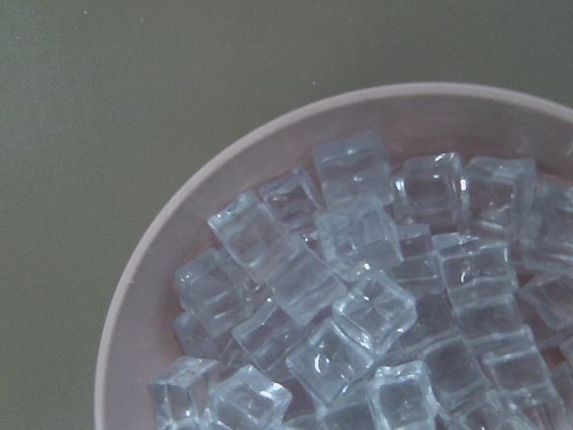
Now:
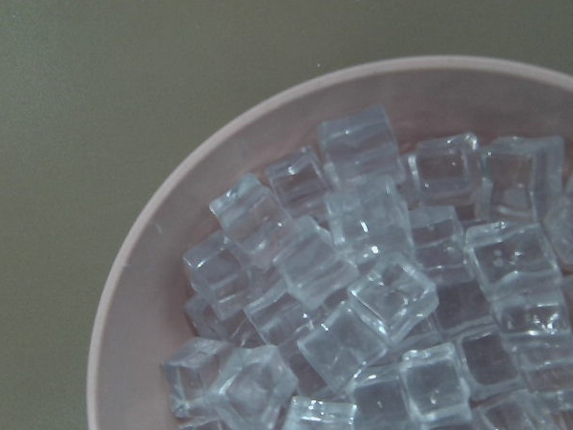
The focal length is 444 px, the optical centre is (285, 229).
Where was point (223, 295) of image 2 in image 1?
[216, 312]
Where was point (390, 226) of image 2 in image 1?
[378, 244]
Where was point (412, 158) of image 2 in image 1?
[401, 180]
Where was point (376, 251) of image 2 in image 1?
[368, 268]
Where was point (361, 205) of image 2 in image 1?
[351, 225]
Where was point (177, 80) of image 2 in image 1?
[176, 102]
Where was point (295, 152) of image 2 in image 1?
[290, 172]
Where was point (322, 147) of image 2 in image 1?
[317, 167]
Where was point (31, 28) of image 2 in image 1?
[36, 49]
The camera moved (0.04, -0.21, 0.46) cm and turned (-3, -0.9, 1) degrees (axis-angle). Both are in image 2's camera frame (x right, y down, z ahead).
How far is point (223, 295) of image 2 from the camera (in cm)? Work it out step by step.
In image 1: (216, 312)
Lens distortion: small
Without the rotation = (216, 312) rotated by (3, 0.9, -1) degrees = (225, 289)
Disparity in y = 289 − 295 = -6 px, too small to triangulate
Estimated depth ≈ 16.1 cm
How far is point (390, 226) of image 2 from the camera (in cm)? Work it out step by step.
In image 1: (378, 244)
Lens distortion: small
Without the rotation = (378, 244) rotated by (3, 0.9, -1) degrees = (385, 219)
Disparity in y = 219 − 226 = -7 px, too small to triangulate
Estimated depth ≈ 15.1 cm
